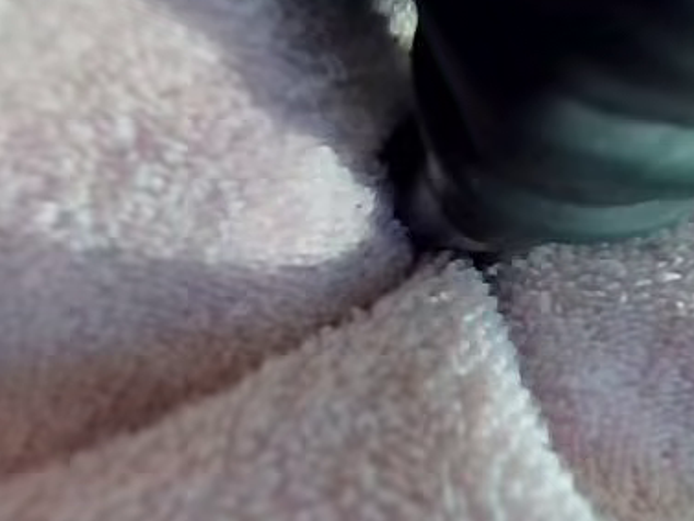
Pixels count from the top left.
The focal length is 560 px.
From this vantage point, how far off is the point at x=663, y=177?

6.2 cm

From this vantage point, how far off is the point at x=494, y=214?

7.1 cm

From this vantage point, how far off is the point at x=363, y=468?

8.0 cm

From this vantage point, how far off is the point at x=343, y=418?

8.2 cm

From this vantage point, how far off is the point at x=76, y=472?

8.4 cm

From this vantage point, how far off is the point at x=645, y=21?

4.7 cm

